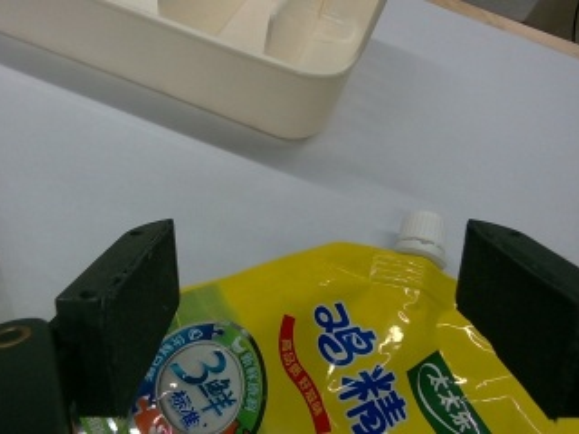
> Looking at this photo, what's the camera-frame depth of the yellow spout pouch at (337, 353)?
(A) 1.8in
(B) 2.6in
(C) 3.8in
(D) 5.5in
D
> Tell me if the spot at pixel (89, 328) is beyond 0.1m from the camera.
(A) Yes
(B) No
B
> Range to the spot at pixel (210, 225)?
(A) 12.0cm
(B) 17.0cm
B
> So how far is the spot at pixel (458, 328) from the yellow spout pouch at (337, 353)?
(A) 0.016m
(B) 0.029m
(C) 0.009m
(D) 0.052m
D
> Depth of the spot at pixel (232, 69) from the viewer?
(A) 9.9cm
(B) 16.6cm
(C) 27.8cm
B
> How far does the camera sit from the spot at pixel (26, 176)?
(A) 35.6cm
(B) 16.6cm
B
